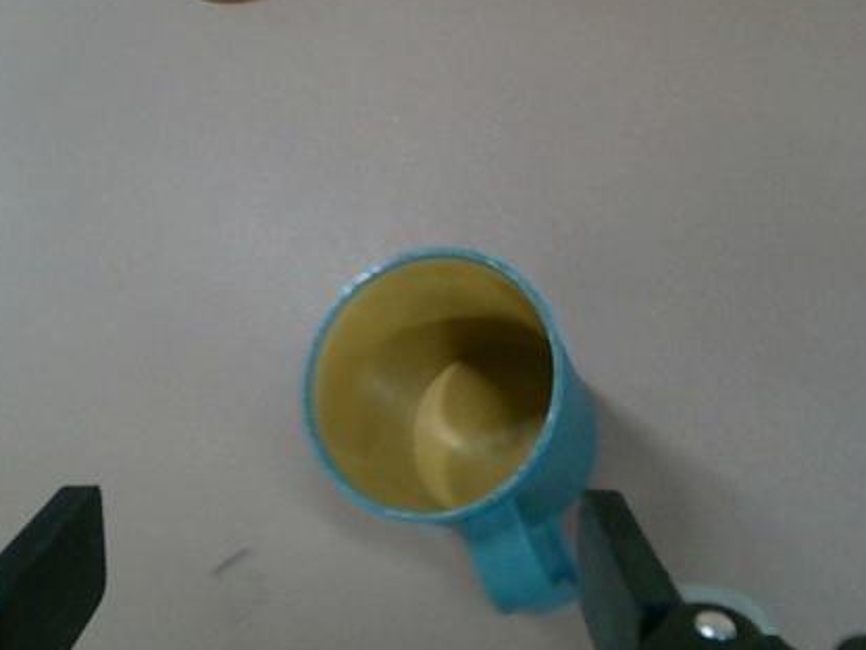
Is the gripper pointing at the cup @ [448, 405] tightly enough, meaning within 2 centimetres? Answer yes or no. no
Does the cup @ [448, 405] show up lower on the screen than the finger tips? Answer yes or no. no
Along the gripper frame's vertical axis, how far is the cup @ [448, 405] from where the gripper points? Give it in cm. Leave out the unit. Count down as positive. 2.2
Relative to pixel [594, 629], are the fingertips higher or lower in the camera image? higher
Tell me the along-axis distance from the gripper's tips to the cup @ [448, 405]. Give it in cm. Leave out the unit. 16.0
